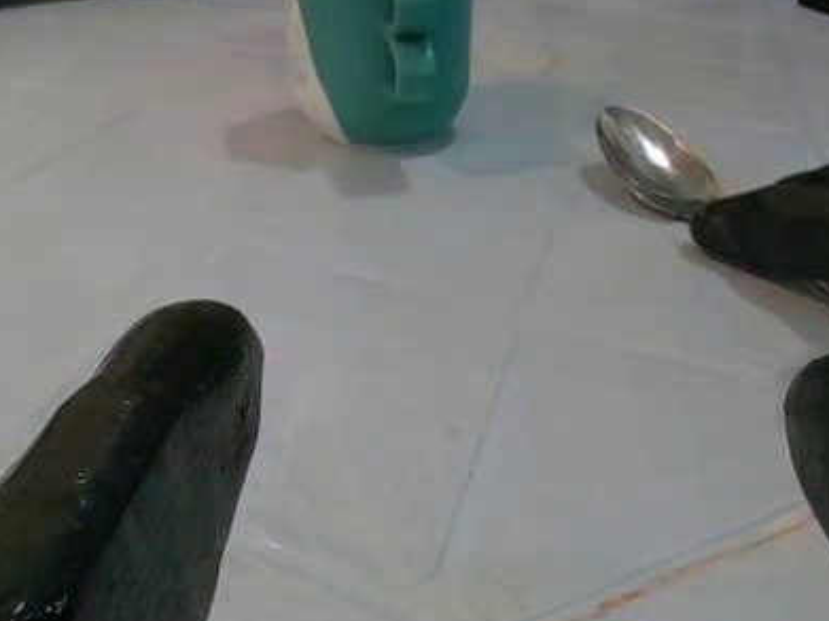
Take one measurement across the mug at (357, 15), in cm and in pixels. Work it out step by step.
True size ≈ 7.5 cm
Edge pixels: (287, 13), (472, 19)
Size in the image = √((472 - 287)² + (19 - 13)²) = 185 px
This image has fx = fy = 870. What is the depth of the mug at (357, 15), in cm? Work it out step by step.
Depth = focal length × true size / size in the image = 870 × 7.5 / 185 = 35.3 cm
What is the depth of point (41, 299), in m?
0.27
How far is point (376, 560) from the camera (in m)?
0.19
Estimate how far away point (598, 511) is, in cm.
20.3
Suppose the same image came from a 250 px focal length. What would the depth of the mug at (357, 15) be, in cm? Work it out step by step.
Depth = focal length × true size / size in the image = 250 × 7.5 / 185 = 10.1 cm
